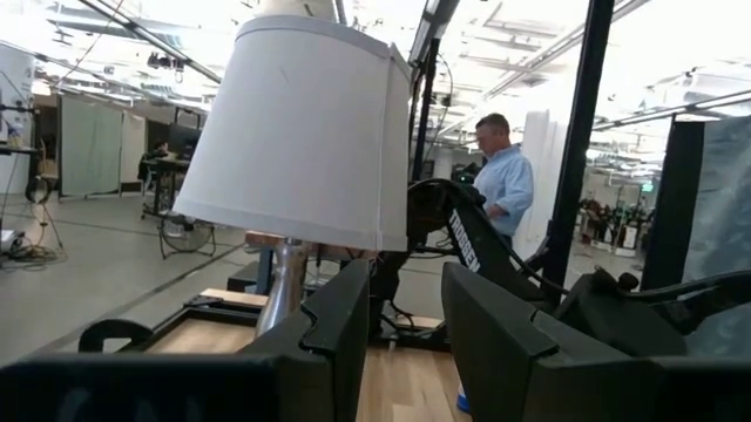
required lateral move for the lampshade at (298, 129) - Left.
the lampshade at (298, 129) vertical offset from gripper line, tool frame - 1.2 centimetres up.
